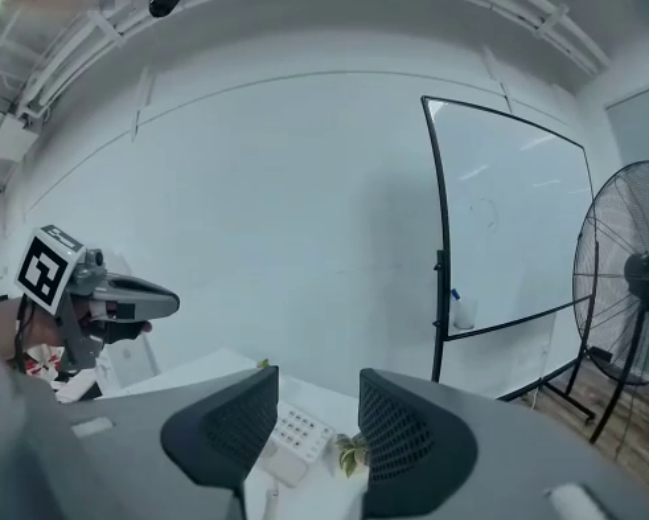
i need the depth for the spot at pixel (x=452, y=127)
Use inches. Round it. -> 23
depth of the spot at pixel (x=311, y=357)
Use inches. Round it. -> 37
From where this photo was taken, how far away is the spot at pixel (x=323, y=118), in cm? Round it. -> 88
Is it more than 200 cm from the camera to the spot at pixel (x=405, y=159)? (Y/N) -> N.
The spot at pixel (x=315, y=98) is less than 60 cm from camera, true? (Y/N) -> N.
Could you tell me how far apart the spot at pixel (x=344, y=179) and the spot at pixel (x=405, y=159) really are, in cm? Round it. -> 32
